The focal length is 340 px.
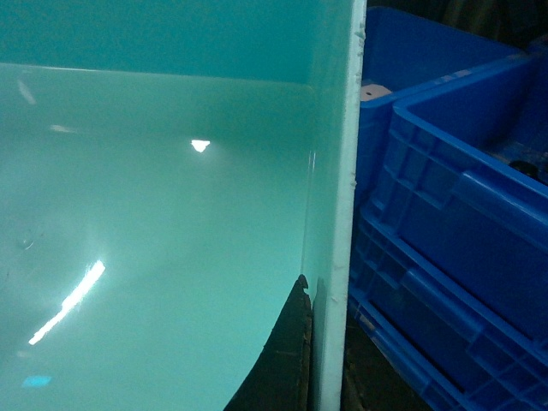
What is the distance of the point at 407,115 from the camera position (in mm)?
382

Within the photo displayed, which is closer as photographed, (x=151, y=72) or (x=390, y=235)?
(x=151, y=72)

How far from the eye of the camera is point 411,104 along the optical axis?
39.8 centimetres

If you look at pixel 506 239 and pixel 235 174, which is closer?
pixel 235 174

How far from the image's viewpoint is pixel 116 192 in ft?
0.60

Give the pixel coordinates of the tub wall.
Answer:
(462,241)

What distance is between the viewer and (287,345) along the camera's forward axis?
0.234ft

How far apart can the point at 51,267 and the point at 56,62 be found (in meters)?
0.12

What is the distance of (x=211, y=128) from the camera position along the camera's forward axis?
19.2 centimetres

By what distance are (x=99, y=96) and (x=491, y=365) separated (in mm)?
468

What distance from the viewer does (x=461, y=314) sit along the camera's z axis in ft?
1.31

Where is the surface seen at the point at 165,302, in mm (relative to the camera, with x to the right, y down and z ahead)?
(-55, 43, 164)

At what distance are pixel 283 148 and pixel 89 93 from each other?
4.66 inches

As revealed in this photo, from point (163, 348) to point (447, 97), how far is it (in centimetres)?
44.8

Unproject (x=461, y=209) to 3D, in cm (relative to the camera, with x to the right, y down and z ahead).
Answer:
(18.7, -0.3, 35.2)

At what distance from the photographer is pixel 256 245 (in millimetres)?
173

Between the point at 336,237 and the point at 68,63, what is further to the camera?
the point at 68,63

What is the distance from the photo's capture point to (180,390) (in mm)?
151
